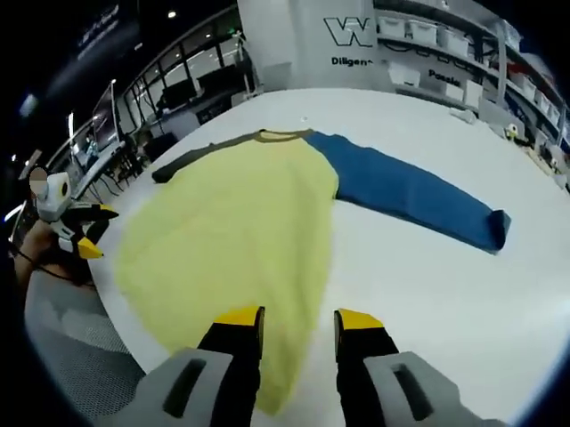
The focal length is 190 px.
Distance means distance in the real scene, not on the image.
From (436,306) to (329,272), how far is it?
109 mm

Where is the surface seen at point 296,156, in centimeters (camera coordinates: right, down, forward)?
(0.2, -11.2, 30.1)

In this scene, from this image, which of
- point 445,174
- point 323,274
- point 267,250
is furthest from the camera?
point 445,174

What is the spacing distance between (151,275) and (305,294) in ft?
0.645

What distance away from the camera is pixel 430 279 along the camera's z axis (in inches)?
5.45

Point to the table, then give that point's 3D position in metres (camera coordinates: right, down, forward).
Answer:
[427, 294], at (0.120, 0.065, 0.131)

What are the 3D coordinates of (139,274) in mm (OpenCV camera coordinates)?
(-216, 71, 187)

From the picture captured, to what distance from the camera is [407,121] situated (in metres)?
0.401

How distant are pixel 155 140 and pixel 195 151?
250.7cm

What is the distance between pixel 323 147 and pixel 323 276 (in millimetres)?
237

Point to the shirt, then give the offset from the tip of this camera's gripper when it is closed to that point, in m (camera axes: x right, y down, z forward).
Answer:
[241, 231], offset (-0.073, -0.045, 0.084)

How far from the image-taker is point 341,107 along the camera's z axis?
1.665 feet

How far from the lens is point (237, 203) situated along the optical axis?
0.808 ft

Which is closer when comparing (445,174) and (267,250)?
(267,250)

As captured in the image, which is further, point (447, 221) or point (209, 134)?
point (209, 134)

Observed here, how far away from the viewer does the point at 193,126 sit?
1745mm

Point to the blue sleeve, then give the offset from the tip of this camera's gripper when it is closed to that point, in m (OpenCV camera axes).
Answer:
(419,197), offset (0.149, -0.088, 0.077)

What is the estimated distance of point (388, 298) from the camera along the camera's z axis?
0.453 ft

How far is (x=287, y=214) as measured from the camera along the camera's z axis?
0.217 m

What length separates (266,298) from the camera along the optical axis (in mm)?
155
